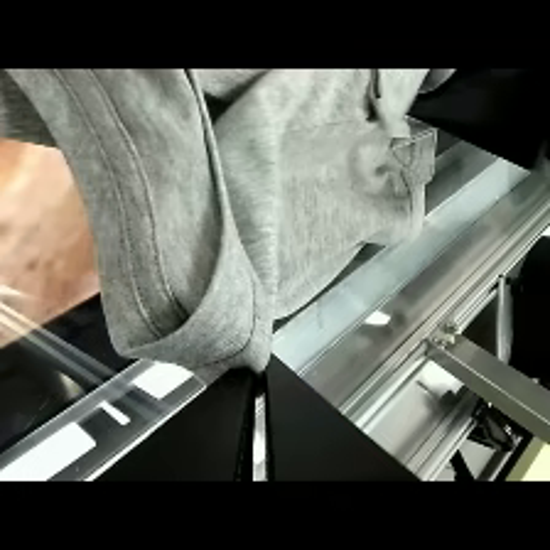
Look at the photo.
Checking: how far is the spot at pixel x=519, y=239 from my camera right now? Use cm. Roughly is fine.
approximately 56 cm

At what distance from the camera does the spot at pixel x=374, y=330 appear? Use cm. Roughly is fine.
approximately 42 cm

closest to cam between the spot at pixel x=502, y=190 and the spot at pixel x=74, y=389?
the spot at pixel x=74, y=389

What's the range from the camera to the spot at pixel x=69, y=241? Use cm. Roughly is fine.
approximately 24 cm

